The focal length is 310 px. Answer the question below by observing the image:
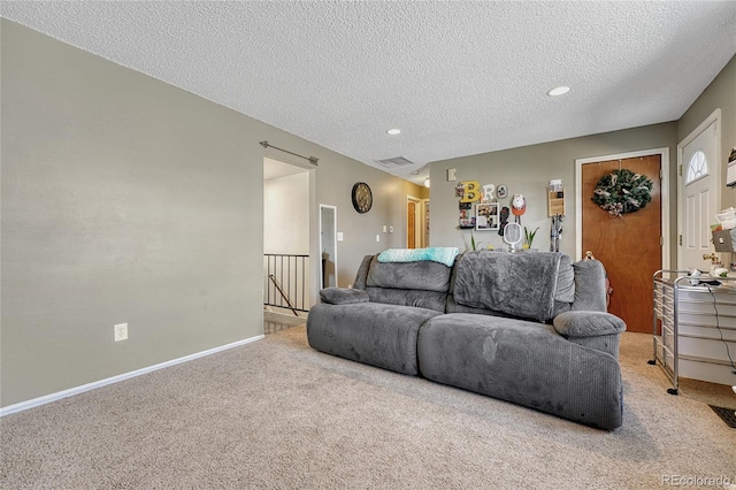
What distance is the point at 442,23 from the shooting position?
189 centimetres

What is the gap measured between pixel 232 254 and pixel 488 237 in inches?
136

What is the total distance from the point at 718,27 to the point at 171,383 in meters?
4.25

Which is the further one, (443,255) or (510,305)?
(443,255)

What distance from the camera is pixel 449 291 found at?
2.77 m

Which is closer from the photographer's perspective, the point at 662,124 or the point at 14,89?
the point at 14,89

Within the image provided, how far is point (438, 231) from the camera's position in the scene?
16.3ft

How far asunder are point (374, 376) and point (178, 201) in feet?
7.18

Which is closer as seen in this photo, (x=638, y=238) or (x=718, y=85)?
(x=718, y=85)

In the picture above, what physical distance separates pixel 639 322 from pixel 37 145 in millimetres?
5695

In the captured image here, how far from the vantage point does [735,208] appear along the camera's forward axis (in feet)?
6.88

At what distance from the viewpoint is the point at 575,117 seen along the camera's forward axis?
130 inches

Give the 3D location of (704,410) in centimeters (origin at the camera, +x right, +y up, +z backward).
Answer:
(197, -97, -183)

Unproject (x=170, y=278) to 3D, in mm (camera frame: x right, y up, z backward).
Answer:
(-1659, -285, -2621)

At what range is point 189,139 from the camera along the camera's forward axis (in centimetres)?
276

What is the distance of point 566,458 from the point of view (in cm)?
141

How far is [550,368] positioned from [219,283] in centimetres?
277

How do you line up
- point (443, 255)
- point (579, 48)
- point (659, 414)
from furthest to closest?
point (443, 255), point (579, 48), point (659, 414)

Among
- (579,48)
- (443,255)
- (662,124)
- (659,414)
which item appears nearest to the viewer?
(659,414)

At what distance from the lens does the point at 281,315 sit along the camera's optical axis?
15.2ft

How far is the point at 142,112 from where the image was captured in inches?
96.5

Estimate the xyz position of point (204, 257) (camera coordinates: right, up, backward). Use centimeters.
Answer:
(-151, -11, -287)

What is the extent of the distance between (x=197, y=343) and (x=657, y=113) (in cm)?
503
